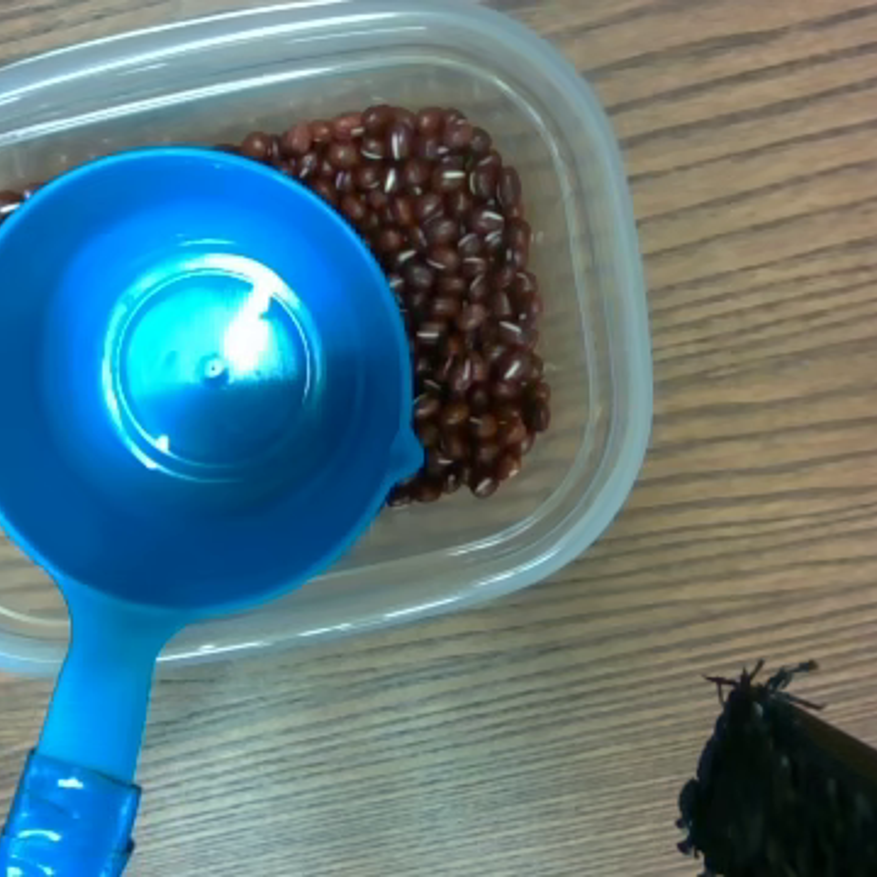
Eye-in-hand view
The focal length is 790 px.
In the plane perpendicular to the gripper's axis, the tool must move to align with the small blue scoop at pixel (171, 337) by 3.8 cm left and 1.6 cm up.
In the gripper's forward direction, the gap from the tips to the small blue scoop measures 10.2 cm.
